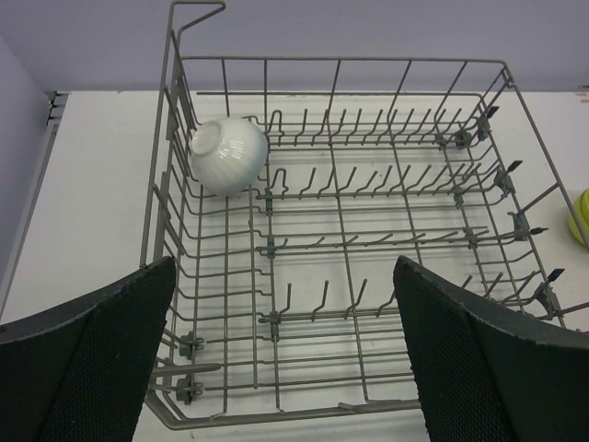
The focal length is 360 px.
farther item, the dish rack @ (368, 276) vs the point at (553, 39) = point at (553, 39)
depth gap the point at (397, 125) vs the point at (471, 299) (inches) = 22.6
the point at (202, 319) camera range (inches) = 18.6
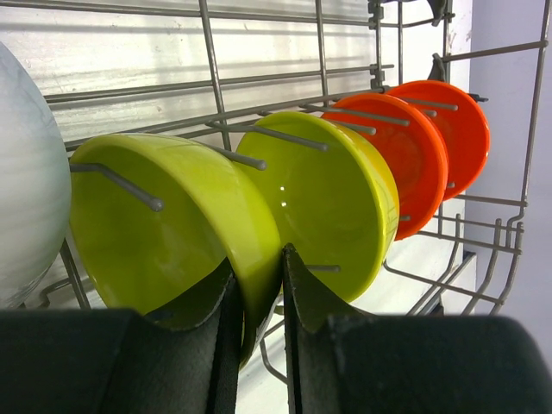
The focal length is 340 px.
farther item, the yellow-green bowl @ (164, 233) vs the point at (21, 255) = yellow-green bowl @ (164, 233)
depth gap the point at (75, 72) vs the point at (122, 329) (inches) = 5.8
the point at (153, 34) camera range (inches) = 8.2
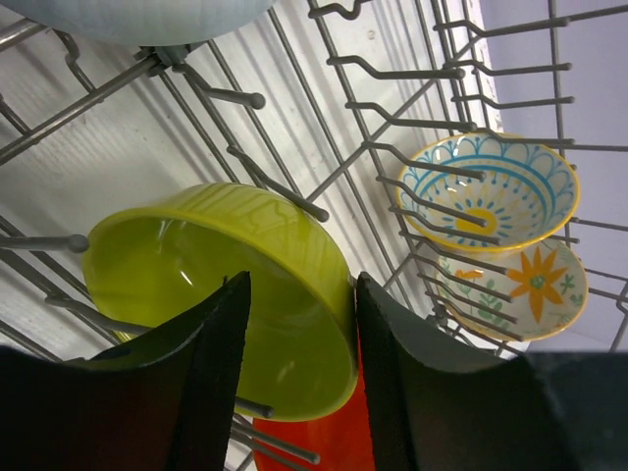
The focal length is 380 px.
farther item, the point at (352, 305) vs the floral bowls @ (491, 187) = floral bowls @ (491, 187)
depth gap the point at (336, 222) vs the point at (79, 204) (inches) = 4.5
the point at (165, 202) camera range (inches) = 4.7
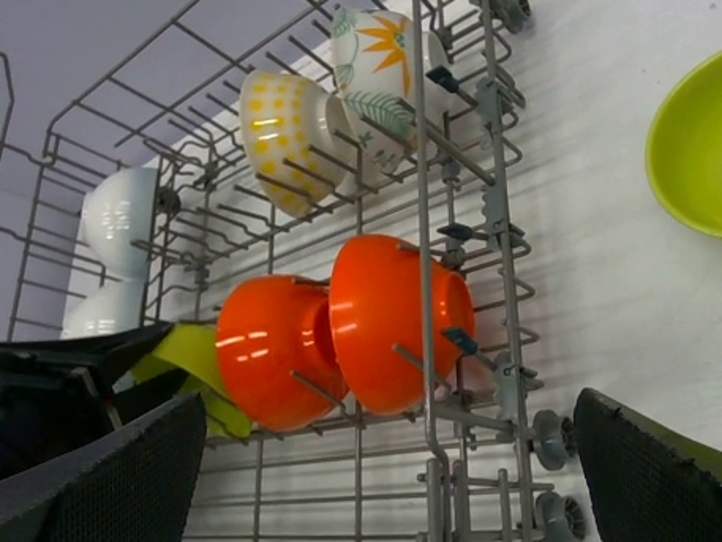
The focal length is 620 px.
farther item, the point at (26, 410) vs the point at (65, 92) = point at (65, 92)
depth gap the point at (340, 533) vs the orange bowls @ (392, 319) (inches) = 4.8
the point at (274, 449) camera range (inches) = 20.3
